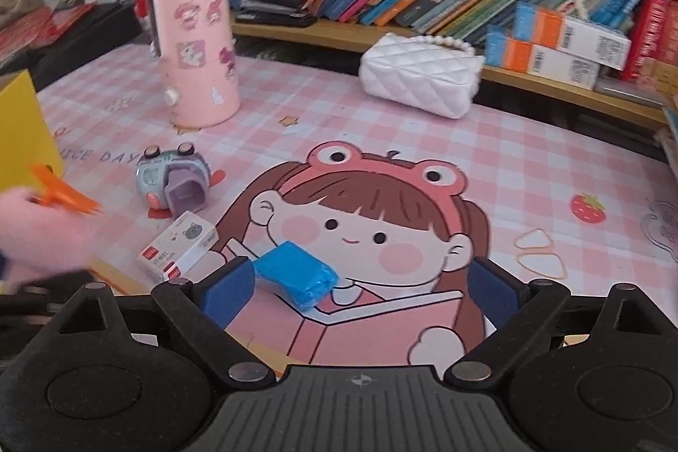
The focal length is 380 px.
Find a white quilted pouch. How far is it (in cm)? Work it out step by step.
Pixel: (427, 72)
Edges: (365, 52), (478, 86)
Apparent span = √((478 - 365)² + (86 - 52)²) = 118 px
True span ≈ 12.4 cm
Distance = focal length · true span / apparent span = 380 · 12.4 / 118 = 39.9 cm
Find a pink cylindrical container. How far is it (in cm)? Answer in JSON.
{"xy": [193, 45], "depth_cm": 32.0}
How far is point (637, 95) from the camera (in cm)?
38.3
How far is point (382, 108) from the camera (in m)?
0.412
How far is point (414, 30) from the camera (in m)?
0.518
